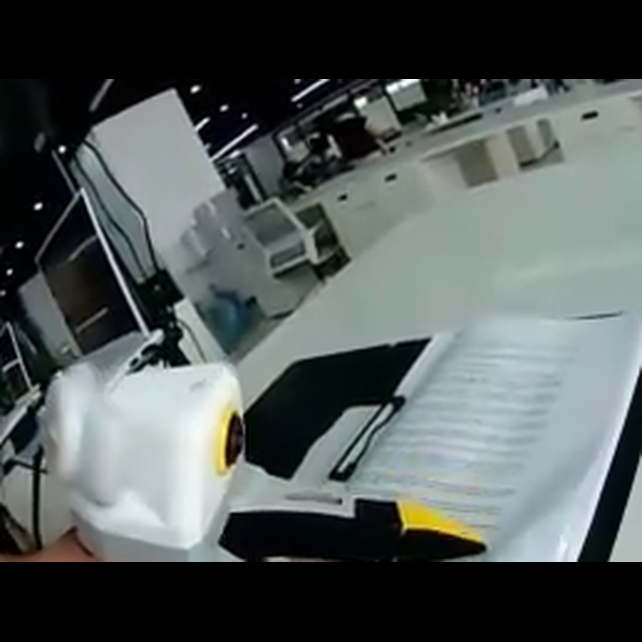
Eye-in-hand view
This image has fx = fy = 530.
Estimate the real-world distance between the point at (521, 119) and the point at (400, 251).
Best guess: 72.6 inches.
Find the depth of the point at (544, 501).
Roughly 9.6 inches.
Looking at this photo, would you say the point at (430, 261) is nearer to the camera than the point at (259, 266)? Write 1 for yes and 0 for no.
1
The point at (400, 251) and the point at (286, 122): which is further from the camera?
It would be the point at (286, 122).
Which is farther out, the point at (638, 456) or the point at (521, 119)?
The point at (521, 119), I'd say.
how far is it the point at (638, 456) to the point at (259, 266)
Approximately 146.5 inches.
